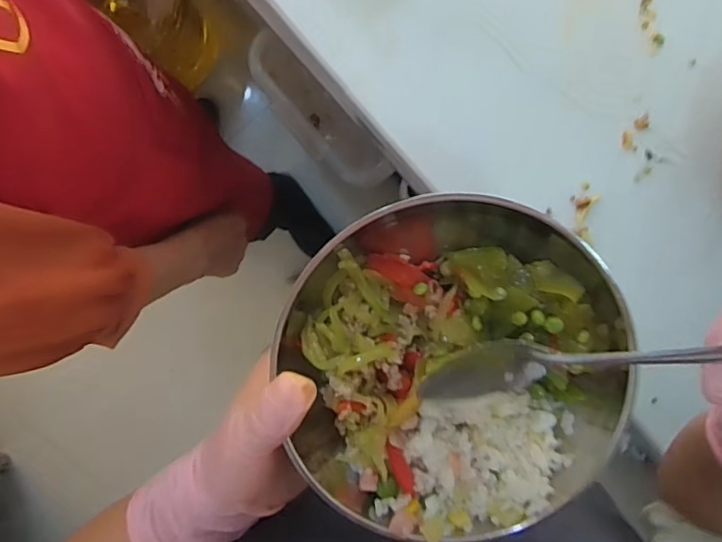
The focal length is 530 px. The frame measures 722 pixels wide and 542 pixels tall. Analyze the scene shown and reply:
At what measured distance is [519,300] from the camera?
238 mm

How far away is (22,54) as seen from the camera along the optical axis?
1.228 feet

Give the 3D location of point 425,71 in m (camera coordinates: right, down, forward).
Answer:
(0.060, -0.181, 0.475)

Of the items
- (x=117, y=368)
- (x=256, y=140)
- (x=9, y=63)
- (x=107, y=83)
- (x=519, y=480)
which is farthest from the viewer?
(x=117, y=368)

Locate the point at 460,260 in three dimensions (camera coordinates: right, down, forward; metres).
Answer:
(0.047, -0.005, 0.242)

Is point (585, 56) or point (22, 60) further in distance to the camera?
point (585, 56)

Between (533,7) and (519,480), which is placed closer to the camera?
(519,480)

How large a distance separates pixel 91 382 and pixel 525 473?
1.61 meters

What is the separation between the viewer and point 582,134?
48.0 cm

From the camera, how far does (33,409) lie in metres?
1.51

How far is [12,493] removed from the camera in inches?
54.33

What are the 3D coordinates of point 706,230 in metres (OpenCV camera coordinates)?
(0.342, -0.040, 0.488)

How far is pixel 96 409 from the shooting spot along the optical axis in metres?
1.61

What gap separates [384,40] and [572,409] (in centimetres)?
35.7

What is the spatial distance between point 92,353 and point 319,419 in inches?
60.57

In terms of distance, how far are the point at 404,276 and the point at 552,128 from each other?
31.3 centimetres

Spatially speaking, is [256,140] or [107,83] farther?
[256,140]

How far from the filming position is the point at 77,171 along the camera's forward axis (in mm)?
429

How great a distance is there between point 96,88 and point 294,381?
351mm

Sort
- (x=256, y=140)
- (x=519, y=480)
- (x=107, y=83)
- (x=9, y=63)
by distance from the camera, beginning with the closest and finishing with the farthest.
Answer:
(x=519, y=480) → (x=9, y=63) → (x=107, y=83) → (x=256, y=140)

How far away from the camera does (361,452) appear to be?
0.25 m

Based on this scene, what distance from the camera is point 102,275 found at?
419 mm

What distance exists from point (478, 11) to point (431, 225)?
29.6cm
